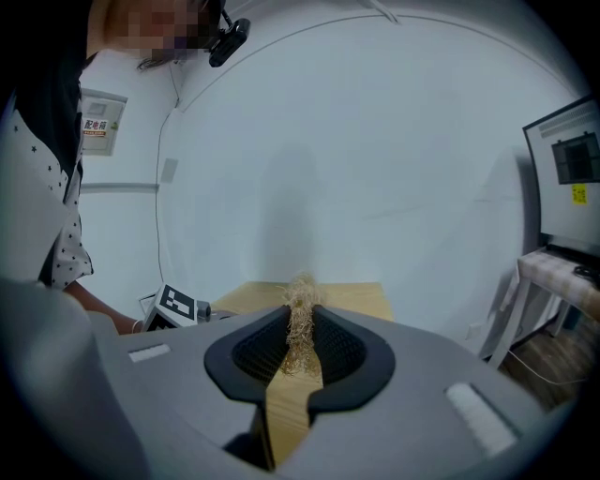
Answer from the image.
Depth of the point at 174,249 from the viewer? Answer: about 93.3 cm
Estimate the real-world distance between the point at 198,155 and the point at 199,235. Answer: about 51.8 cm
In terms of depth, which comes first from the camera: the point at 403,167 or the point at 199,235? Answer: the point at 403,167
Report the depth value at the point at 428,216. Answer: about 38.2 cm
